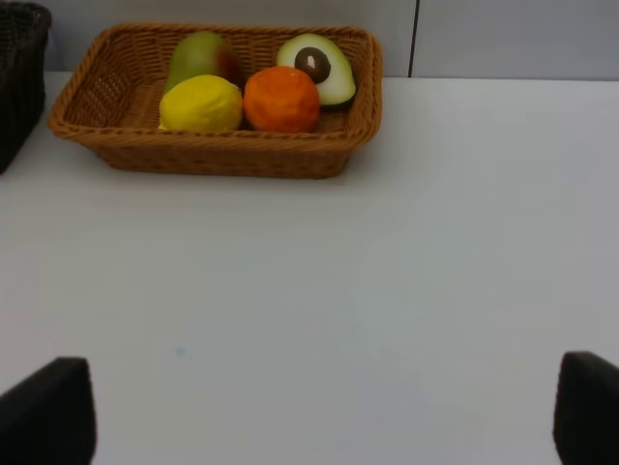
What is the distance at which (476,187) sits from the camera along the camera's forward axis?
1.793ft

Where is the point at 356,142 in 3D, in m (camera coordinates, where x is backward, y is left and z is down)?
(-0.492, -0.040, -0.078)

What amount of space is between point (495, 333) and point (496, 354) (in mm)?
17

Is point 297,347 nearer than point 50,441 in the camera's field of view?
No

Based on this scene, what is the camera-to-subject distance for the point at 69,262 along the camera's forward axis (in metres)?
0.50

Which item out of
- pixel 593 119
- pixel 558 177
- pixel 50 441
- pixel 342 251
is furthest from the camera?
pixel 593 119

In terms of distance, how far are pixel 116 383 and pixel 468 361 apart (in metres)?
0.25

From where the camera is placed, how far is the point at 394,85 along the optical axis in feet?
2.18

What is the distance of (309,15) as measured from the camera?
625 mm

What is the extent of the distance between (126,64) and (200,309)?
1.036ft

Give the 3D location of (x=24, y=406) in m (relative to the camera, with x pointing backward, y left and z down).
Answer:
(-0.095, 0.046, 0.027)

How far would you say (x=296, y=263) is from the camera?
0.49 meters

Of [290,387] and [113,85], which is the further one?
[113,85]

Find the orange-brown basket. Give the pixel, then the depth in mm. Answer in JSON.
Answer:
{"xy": [222, 155], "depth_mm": 528}

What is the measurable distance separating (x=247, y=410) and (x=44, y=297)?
19.9 cm

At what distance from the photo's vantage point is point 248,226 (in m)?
0.52

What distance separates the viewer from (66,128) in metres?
0.51

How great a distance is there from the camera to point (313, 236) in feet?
1.68

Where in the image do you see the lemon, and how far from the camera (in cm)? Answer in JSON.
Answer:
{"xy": [200, 106], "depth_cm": 52.7}
